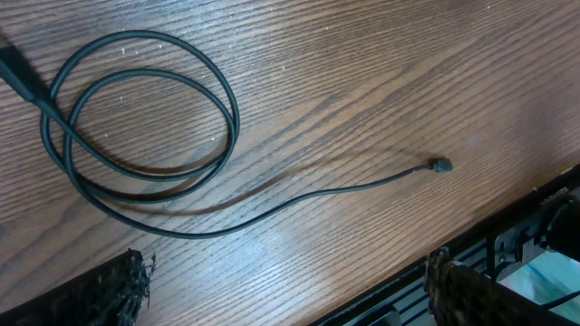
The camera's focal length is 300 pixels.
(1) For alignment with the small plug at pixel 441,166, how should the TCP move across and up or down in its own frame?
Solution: right 14.3 cm; down 5.3 cm
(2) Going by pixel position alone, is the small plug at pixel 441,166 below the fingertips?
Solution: no
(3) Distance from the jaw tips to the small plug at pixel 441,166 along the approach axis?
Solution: 17.9 cm
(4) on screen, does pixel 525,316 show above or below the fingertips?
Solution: below
